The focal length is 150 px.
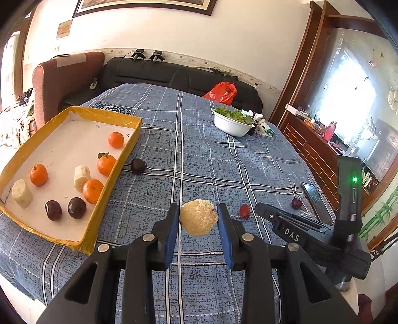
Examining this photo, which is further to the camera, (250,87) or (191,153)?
(250,87)

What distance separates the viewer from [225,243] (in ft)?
0.26

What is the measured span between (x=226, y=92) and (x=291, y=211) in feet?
3.38

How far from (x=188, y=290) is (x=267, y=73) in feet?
7.01

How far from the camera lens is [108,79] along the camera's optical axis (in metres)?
1.23

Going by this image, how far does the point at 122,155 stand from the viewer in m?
0.23

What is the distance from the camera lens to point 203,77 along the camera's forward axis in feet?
4.65

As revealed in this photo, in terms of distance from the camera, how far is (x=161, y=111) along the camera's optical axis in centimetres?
48.8

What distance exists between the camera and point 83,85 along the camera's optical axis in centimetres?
106.7

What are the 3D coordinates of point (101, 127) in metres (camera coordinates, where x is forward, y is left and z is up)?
(0.322, 0.245, 0.101)

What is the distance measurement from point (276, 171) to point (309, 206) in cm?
13.9

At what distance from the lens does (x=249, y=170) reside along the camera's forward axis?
365mm

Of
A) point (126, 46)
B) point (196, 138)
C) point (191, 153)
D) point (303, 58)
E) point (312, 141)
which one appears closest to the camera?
point (191, 153)

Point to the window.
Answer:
[348,105]

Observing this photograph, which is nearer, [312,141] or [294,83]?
[312,141]

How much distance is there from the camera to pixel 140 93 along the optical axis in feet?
1.93

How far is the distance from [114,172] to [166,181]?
9.5 centimetres

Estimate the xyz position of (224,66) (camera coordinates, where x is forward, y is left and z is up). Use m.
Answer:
(1.498, -0.309, 1.187)
